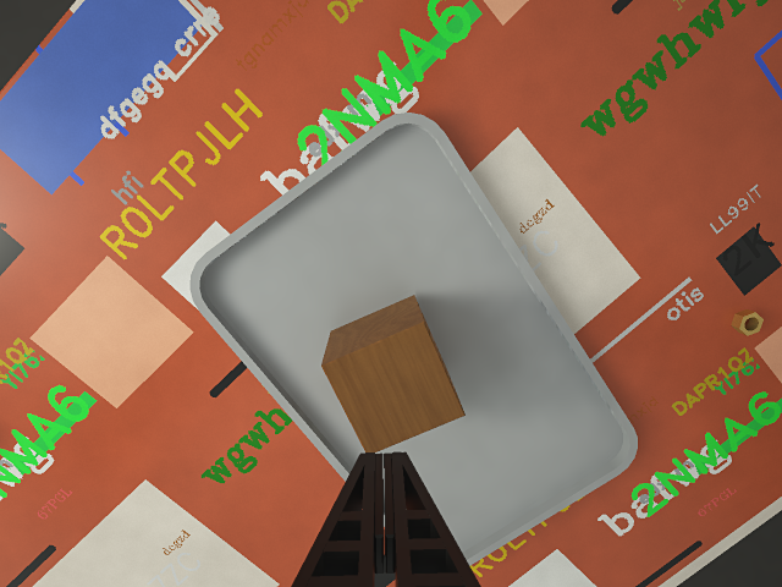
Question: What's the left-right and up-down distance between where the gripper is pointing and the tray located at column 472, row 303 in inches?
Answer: right by 2.1 inches, then up by 0.4 inches

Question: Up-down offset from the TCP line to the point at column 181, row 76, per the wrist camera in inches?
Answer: up by 5.1 inches

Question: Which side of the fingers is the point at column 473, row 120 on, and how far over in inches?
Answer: right by 1.9 inches

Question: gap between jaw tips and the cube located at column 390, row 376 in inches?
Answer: ~3.3 inches

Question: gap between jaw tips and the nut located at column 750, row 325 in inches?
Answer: ~10.3 inches

